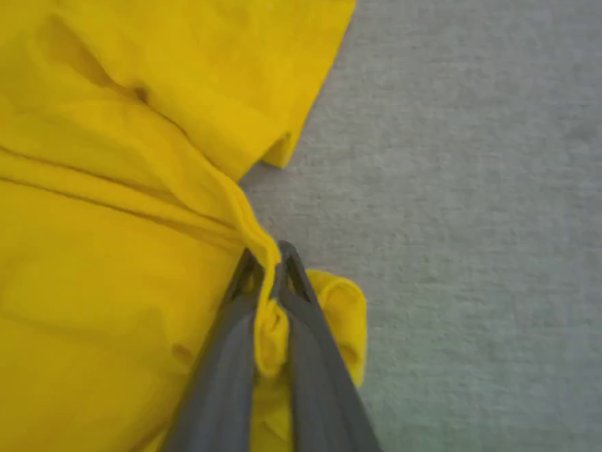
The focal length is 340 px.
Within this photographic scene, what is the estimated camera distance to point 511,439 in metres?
0.086

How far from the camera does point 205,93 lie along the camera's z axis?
0.100 metres

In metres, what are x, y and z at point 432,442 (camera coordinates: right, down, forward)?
(0.032, 0.053, 0.086)

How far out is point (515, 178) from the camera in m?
0.100

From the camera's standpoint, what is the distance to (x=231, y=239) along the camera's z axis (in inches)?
3.92

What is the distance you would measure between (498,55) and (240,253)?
0.102 m

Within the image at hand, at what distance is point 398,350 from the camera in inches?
3.56

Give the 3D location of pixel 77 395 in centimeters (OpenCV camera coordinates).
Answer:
(-6.7, 5.2, 9.4)

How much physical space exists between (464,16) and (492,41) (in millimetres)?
13

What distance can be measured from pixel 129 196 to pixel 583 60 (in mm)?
148

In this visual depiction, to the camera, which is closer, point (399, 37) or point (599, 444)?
point (599, 444)

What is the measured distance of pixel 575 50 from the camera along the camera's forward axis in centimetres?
11.2

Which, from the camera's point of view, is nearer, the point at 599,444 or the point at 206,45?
the point at 599,444

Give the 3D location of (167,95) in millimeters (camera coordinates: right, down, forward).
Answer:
(-41, -40, 99)

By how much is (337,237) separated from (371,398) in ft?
0.138

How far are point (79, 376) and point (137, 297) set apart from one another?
31 millimetres

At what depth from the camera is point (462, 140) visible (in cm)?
10.4

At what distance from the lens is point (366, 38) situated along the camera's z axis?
0.373ft

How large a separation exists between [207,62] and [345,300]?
88 millimetres

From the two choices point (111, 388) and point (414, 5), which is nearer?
point (111, 388)

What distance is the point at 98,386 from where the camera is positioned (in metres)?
0.095
